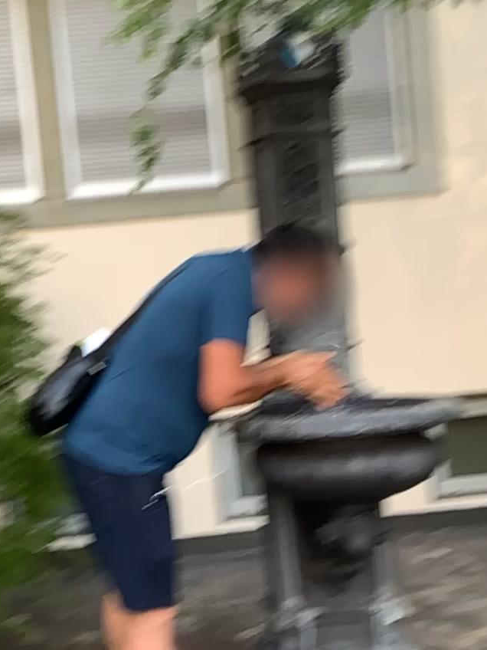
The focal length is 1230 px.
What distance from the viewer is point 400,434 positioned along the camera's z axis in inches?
127

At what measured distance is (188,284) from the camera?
3166mm

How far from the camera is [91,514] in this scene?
328cm

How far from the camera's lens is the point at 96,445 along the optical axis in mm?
3211

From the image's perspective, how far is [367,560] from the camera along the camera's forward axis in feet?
11.8

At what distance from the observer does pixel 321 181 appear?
12.2 feet

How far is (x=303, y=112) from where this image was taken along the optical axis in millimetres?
3688

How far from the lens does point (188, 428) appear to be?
10.8 feet

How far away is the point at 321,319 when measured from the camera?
363 centimetres
